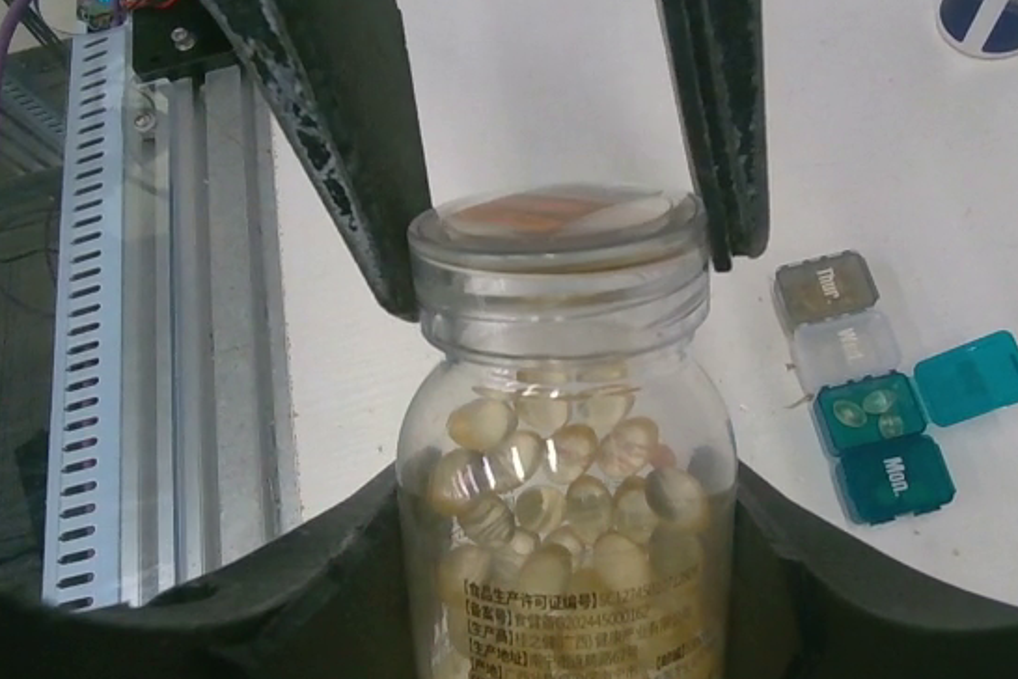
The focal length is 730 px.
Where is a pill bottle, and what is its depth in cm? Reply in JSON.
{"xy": [569, 461], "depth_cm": 8.9}
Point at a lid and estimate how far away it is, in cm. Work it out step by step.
Pixel: (976, 377)
Edges: (963, 346), (987, 411)
Span in pixels = √((987 − 963)² + (411 − 346)²) = 69 px
True span ≈ 2.7 cm
Depth = focal length × true span / span in pixels = 730 × 2.7 / 69 = 28.6 cm
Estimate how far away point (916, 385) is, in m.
0.295
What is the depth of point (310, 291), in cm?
36.7
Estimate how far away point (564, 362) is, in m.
0.087
